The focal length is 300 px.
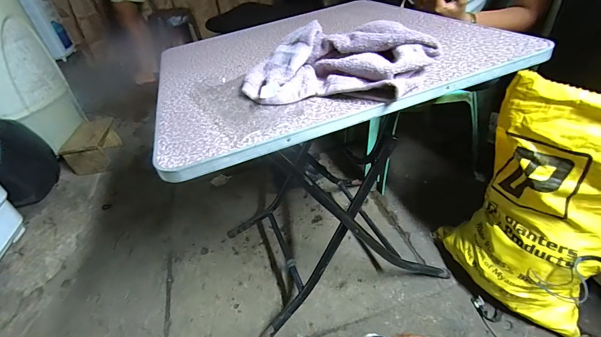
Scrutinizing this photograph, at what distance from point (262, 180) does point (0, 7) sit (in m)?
1.323

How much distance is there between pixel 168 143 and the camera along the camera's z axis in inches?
15.26

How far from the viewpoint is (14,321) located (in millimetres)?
944

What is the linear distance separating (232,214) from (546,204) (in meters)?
0.980

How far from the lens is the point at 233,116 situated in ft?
1.365

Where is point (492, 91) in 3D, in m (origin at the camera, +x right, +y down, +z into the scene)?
(0.668, -0.268, 1.057)

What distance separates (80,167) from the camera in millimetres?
1431

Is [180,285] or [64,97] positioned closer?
[180,285]

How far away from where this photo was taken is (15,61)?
132.2cm

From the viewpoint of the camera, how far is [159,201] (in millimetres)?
1303

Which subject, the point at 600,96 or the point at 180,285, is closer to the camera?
the point at 600,96

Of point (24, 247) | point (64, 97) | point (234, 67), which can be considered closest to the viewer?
point (234, 67)

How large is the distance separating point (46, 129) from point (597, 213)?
2.101m

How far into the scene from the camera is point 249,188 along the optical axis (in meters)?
1.295

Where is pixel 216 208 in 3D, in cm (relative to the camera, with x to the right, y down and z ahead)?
(-34.4, 16.6, 124.3)

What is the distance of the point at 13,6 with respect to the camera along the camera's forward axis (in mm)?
1331

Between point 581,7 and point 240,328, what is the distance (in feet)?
3.981

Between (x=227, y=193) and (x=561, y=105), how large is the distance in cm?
111.3

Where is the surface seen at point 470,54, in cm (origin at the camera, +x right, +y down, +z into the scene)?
(25.8, -17.4, 46.0)

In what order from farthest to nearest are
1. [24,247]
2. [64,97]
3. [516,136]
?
[64,97], [24,247], [516,136]

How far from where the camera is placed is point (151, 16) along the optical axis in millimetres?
2271

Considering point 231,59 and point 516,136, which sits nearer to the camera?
point 231,59

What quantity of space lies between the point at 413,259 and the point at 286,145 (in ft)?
2.595
